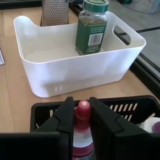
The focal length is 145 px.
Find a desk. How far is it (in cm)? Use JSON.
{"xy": [7, 106], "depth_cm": 22.2}
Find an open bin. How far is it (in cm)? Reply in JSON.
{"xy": [60, 70], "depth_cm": 19.6}
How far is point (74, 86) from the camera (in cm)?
23.7
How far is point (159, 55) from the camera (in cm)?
183.6
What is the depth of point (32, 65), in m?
0.18
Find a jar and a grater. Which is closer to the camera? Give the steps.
Jar: pixel (92, 26), depth ~ 25.8 cm
Grater: pixel (56, 10), depth ~ 34.2 cm
Compare the depths: 25.8 < 34.2
Closer: jar
